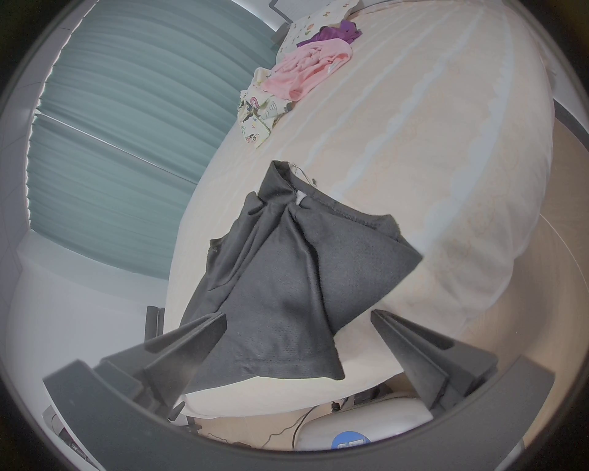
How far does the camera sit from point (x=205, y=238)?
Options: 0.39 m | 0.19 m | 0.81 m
0.39 m
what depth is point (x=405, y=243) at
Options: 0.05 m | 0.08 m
0.08 m
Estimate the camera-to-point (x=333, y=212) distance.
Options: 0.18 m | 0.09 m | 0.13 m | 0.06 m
0.13 m
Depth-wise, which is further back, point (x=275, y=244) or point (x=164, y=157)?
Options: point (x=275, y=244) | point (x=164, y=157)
point (x=164, y=157)
